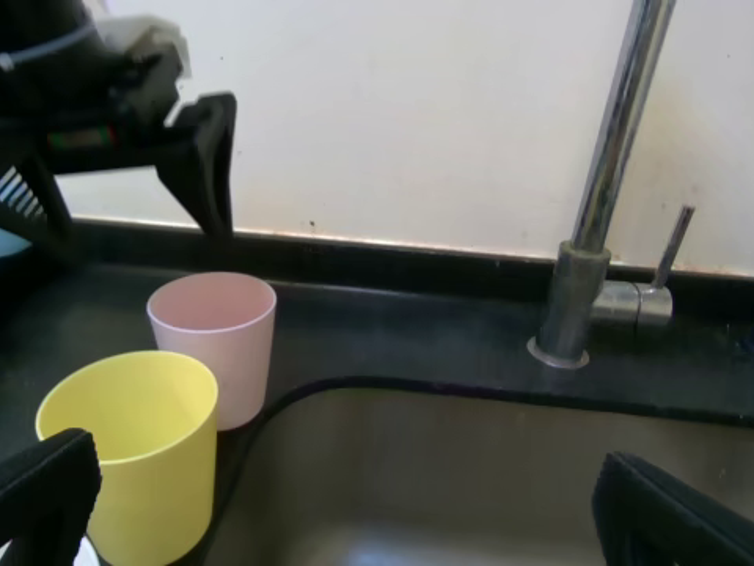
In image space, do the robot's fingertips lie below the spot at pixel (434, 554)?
no

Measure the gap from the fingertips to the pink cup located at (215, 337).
19.9 cm

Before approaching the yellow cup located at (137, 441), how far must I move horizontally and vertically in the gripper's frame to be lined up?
left by 11.0 cm, down by 11.8 cm

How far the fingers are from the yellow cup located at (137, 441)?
20.4 cm

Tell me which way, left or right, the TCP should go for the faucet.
right

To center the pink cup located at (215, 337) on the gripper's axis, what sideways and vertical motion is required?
left by 7.5 cm, down by 8.1 cm

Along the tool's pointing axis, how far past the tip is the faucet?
27.5 cm

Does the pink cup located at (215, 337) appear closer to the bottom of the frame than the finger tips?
no

